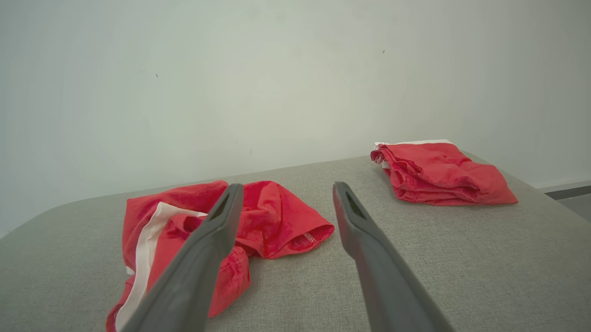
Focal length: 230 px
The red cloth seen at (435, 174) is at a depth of 0.288 m.
